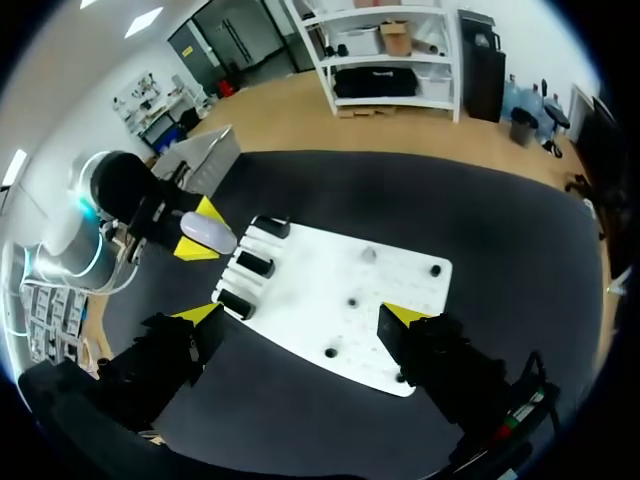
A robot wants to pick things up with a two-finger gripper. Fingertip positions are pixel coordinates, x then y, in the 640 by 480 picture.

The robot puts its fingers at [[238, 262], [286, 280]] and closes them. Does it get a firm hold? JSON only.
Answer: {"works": true}

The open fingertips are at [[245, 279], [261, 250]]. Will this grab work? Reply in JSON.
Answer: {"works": true}

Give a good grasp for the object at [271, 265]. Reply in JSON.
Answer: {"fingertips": [[254, 281], [268, 254]]}

